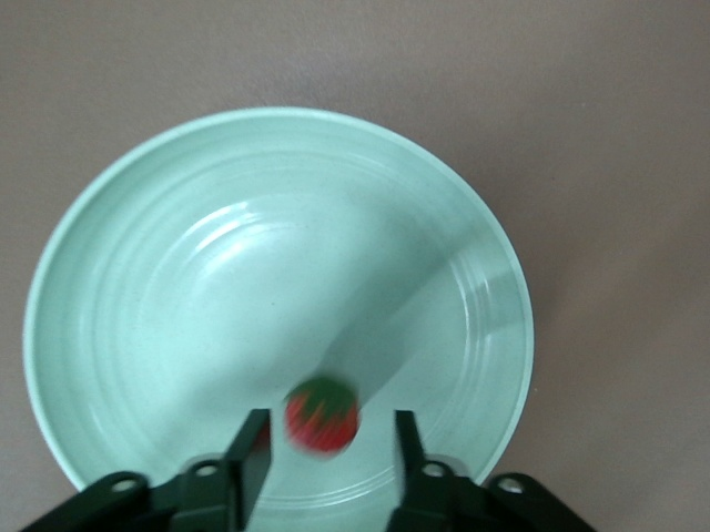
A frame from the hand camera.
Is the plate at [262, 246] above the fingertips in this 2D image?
yes
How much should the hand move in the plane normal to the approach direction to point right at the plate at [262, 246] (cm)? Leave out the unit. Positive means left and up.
3.0, 7.1
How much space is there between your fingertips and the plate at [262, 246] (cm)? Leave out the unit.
8.0
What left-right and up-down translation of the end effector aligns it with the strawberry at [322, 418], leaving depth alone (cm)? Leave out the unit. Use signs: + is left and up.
0.4, 0.3
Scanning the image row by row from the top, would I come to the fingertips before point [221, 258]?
no
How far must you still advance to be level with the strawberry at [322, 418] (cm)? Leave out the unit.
0.7
